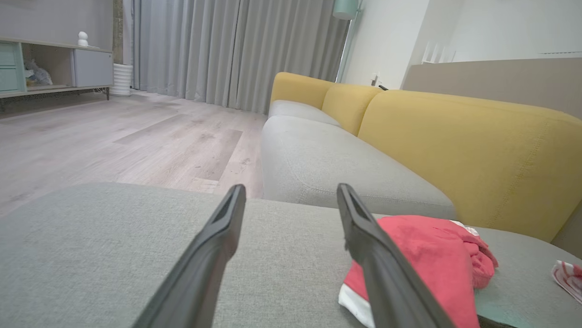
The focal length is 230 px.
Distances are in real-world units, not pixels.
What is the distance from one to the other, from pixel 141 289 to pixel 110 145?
1517 mm

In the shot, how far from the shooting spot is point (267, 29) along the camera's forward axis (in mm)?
3226

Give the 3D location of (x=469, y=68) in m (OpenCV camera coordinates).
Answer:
(0.952, -0.506, 1.210)

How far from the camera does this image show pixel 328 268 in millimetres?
264

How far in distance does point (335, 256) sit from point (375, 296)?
0.233 m

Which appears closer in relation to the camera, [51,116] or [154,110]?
[51,116]

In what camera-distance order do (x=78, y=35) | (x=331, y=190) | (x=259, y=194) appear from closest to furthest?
(x=331, y=190) → (x=259, y=194) → (x=78, y=35)

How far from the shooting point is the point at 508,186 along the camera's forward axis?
0.636 meters

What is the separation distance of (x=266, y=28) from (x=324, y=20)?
0.820m

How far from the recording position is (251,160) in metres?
1.620

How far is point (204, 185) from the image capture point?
115.0 cm

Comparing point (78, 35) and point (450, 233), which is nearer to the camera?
point (450, 233)

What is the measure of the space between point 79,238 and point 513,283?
1.835ft

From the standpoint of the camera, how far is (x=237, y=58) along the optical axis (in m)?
3.315

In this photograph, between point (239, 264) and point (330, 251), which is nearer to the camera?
point (239, 264)

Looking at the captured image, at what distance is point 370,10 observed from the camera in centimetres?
263.8

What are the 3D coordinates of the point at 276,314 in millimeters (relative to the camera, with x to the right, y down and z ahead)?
(-13, 135, 199)

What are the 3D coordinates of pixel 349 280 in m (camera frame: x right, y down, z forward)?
(0.059, 0.117, 0.225)

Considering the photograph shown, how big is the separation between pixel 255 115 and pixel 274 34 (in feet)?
3.791

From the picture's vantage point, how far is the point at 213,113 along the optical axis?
9.341 feet

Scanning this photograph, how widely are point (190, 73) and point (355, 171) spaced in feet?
10.938

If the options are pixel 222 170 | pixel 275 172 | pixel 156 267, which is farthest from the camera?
pixel 222 170

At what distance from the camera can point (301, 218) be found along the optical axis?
365 millimetres
